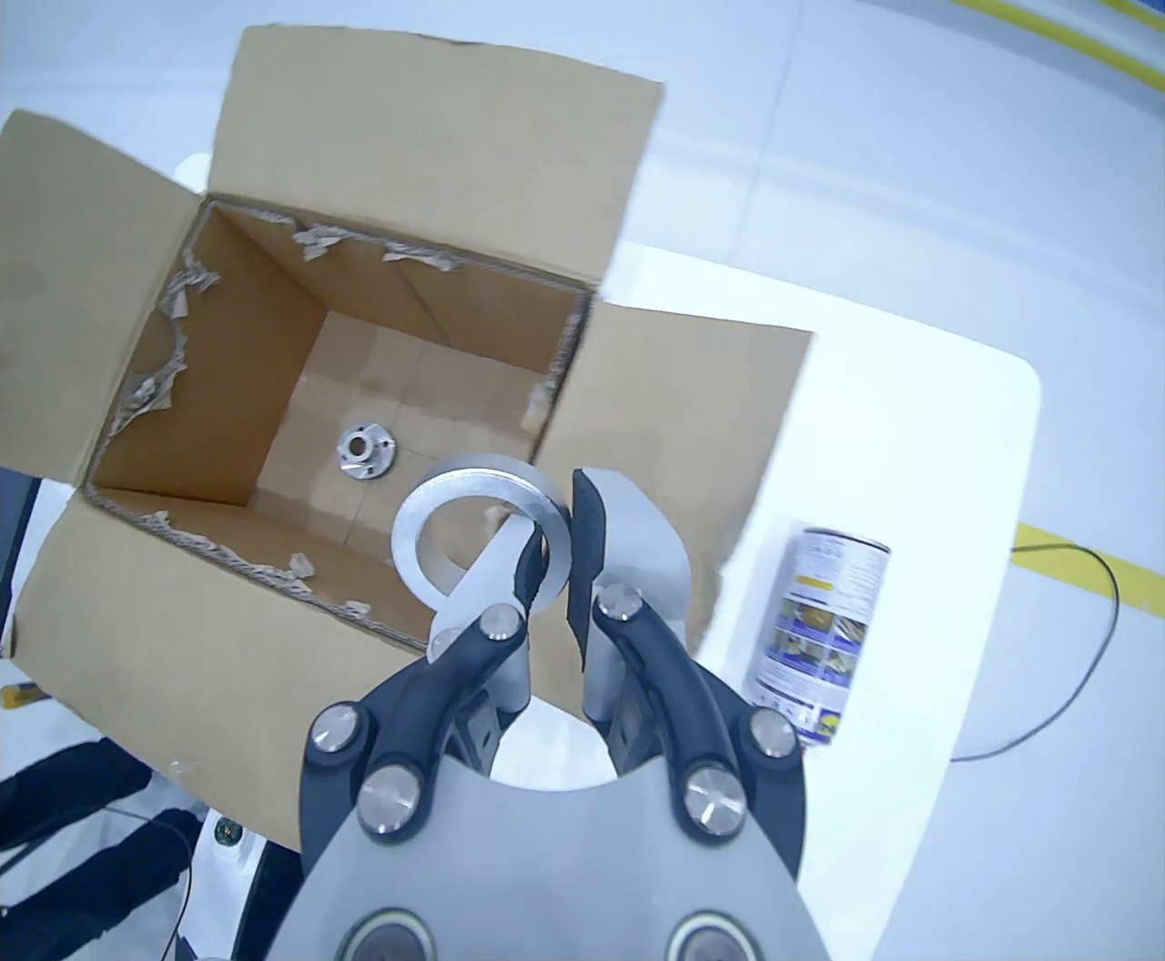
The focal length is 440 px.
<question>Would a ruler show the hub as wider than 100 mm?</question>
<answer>No.</answer>
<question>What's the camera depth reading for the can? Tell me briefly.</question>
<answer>Around 333 mm.</answer>
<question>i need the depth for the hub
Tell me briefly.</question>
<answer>About 421 mm.</answer>
